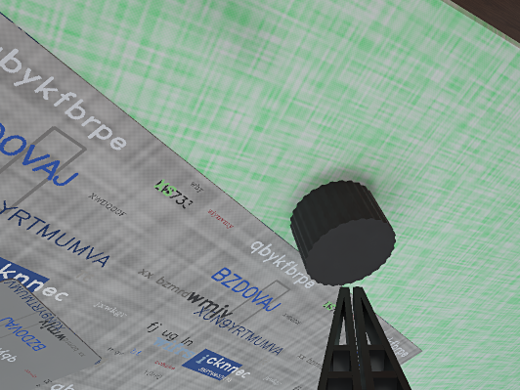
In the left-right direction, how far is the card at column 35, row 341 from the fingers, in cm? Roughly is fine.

Left 16 cm

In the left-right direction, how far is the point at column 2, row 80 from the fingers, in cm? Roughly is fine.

Left 12 cm

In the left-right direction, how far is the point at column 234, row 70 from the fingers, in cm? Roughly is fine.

Left 4 cm

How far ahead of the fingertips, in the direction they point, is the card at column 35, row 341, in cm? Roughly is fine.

7 cm

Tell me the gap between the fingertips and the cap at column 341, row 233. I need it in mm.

80 mm

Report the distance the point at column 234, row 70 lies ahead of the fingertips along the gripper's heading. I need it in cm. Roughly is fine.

7 cm

